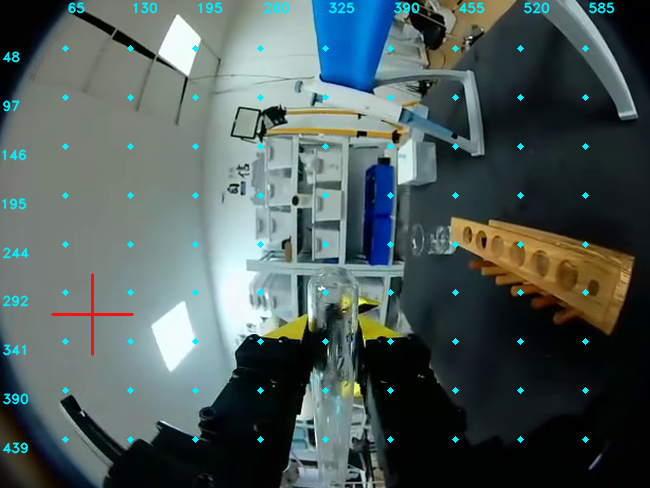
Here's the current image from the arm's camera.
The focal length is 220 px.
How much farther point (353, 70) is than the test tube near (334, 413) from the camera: 10.7 cm.
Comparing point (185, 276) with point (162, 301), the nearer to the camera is point (162, 301).
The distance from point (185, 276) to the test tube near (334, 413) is 261.1 cm.
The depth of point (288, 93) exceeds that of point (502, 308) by 187.2 cm.
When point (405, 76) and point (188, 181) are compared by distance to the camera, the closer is point (405, 76).
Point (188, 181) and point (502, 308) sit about 269.2 cm from each other.
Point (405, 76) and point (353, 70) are 13.0 cm apart.
